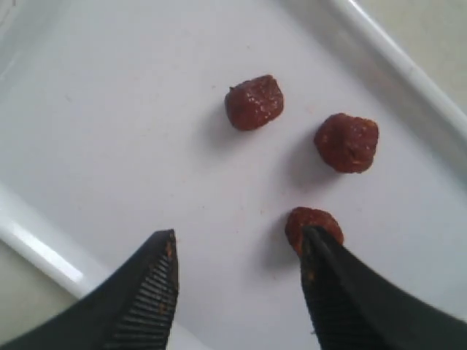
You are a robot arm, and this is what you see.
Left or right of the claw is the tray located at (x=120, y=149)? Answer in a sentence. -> Relative to the end effector, the tray located at (x=120, y=149) falls on the left.
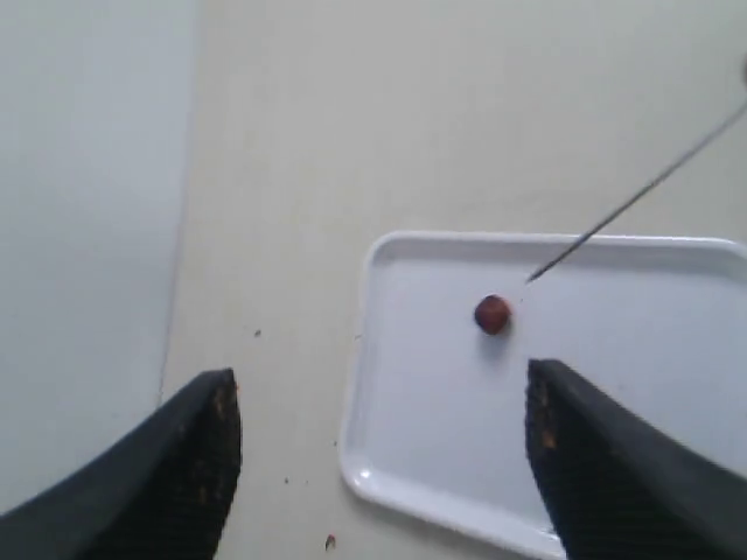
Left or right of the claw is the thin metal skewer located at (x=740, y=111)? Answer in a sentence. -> Relative to the end effector, the thin metal skewer located at (x=740, y=111) falls on the right.
